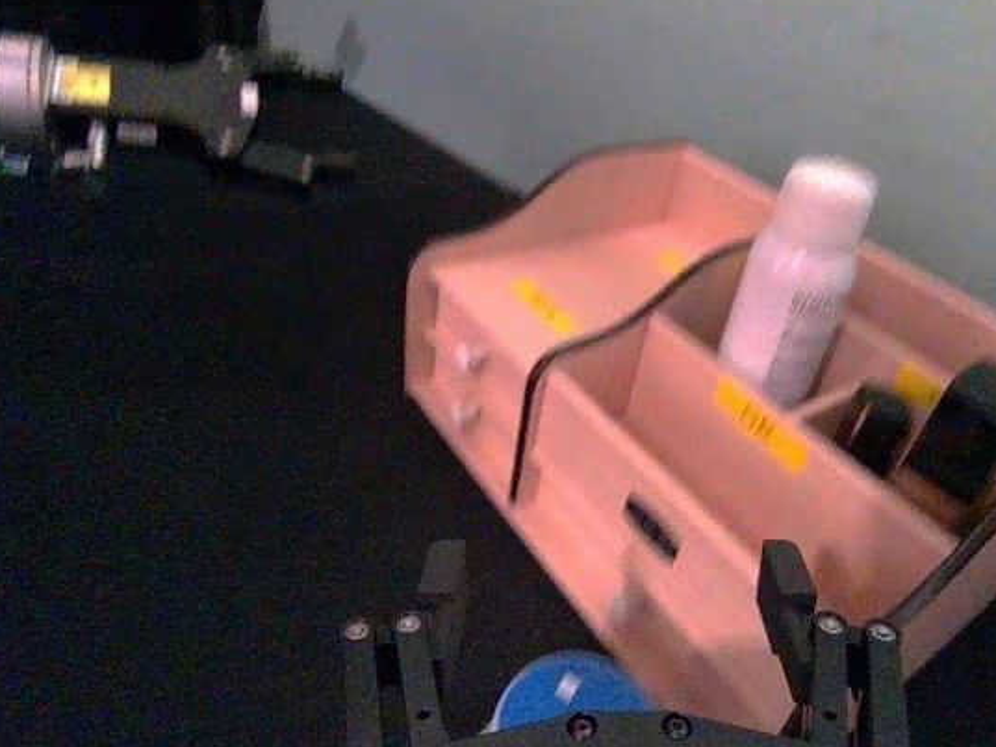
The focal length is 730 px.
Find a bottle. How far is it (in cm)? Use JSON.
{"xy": [800, 267], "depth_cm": 28.8}
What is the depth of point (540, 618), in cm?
32.2
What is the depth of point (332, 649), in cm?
29.5
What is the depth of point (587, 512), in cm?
31.8
